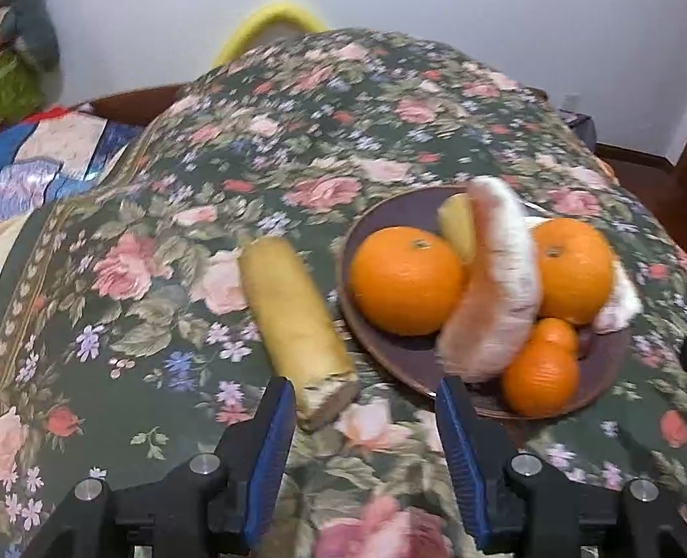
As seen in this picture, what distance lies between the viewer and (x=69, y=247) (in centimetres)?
25.9

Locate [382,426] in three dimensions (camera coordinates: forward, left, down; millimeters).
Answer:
(187, -18, 71)

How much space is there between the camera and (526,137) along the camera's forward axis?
45.5 cm

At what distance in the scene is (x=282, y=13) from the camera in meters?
1.162

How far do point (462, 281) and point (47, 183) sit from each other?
789 mm

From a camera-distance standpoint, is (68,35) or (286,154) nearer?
(286,154)

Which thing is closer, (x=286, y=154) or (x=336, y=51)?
(x=286, y=154)

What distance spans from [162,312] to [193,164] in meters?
0.180

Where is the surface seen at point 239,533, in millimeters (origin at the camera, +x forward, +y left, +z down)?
(64, 20, 48)

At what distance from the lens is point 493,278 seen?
170 mm

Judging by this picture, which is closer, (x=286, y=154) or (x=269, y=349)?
(x=269, y=349)

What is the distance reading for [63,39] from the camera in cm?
105.5

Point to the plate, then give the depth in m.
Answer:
[400, 351], 0.211 m

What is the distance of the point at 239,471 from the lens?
0.078 metres

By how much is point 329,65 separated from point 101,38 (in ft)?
3.984

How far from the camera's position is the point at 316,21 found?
1.211 metres

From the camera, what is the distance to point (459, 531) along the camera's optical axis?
143 millimetres

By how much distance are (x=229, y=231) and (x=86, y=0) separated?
4.833 ft
